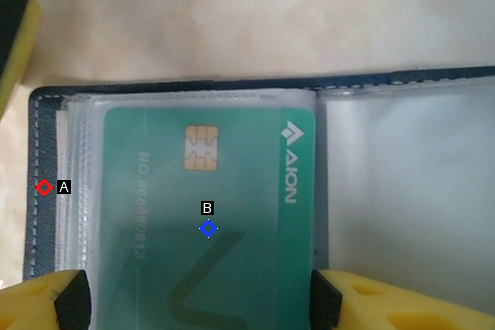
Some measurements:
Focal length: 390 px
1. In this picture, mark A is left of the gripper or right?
Pretty sure it's left.
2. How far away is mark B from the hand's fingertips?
roughly 0.6 inches
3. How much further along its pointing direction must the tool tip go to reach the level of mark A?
Approximately 1.4 inches.
